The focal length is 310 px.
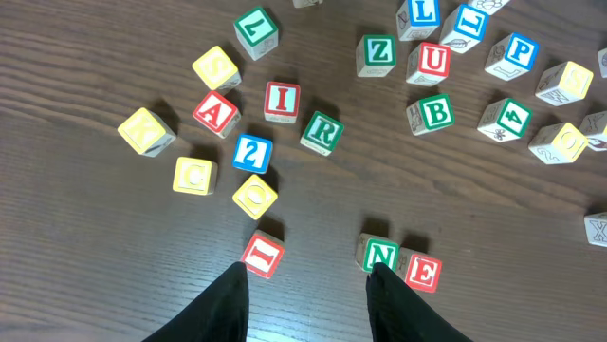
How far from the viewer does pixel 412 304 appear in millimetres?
67

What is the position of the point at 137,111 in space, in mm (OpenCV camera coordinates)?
(-145, -51, 264)

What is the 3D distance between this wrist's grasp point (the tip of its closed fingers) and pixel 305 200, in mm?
208

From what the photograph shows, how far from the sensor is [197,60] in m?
0.27

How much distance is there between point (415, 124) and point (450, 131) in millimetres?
45

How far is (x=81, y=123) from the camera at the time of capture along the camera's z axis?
28.8cm

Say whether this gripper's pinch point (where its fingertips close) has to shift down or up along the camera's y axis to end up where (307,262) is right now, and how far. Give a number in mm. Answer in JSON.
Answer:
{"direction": "down", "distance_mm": 55}

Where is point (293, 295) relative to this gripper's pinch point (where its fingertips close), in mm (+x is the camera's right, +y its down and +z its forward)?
(-11, 87, 203)

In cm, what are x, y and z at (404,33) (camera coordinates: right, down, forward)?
(9.8, -13.7, 30.5)

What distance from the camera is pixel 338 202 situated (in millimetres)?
306

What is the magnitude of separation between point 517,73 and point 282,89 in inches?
9.38

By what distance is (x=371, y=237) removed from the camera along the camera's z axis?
287 millimetres

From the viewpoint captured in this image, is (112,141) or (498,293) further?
(498,293)

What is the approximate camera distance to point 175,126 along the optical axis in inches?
11.64

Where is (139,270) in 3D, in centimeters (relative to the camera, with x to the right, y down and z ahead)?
(-15.6, 9.3, 28.7)

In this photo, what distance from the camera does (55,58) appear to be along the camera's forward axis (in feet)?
0.95

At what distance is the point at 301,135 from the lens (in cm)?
30.6

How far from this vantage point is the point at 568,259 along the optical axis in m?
0.33

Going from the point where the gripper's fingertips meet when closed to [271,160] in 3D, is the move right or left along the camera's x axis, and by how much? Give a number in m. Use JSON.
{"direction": "left", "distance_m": 0.032}

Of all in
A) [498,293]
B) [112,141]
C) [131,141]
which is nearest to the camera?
[131,141]

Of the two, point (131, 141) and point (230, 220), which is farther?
point (230, 220)

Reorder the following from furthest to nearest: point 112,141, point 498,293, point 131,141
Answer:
point 498,293, point 112,141, point 131,141

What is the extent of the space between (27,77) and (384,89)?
342 millimetres

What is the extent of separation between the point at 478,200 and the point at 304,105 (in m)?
0.20

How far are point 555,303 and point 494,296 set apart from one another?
0.07 m

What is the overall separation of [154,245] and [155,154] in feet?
0.28
